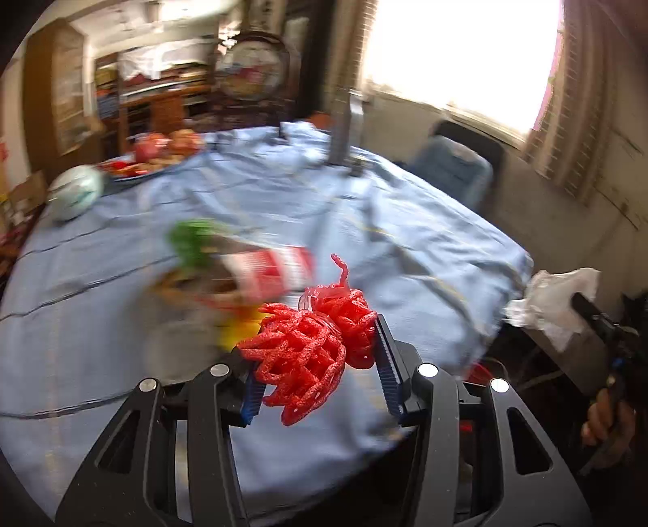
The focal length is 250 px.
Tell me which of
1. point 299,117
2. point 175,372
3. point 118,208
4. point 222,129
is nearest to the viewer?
point 175,372

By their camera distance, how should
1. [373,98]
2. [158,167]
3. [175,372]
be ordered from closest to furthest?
1. [175,372]
2. [158,167]
3. [373,98]

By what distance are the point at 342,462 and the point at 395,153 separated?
1.54m

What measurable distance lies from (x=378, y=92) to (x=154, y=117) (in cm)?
132.4

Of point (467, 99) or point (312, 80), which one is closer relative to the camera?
point (467, 99)

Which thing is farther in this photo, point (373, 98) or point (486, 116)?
point (373, 98)

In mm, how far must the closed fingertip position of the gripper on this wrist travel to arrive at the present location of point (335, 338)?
28

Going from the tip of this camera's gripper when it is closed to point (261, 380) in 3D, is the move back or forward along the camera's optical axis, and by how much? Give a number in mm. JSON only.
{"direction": "back", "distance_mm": 50}

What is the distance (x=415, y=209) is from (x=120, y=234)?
1.718 feet

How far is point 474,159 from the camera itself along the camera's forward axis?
0.90 meters

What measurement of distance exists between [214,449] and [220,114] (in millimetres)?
765

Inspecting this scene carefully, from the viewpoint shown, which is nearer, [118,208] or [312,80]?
[118,208]

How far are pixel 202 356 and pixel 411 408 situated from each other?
0.626 ft

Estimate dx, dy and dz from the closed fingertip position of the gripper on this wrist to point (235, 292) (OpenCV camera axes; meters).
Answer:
(-0.070, -0.010, 0.056)

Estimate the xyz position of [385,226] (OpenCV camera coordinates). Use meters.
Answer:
(0.095, -0.054, 0.376)

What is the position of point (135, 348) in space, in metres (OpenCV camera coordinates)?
(-0.183, 0.085, 0.181)

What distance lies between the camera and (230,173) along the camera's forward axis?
1.608ft

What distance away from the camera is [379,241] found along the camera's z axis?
340 millimetres

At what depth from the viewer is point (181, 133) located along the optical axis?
1.716 ft

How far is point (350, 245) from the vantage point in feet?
1.10

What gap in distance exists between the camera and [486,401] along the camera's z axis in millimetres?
58

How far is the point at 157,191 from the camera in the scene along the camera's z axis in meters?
0.41

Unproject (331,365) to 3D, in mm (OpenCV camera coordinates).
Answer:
(3, 41, 93)

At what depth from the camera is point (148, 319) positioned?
209 millimetres

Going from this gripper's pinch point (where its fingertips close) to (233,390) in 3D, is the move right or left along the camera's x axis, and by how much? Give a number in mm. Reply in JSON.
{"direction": "left", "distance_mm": 30}

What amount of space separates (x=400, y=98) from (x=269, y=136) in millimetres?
958

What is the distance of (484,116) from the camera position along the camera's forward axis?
0.85 m
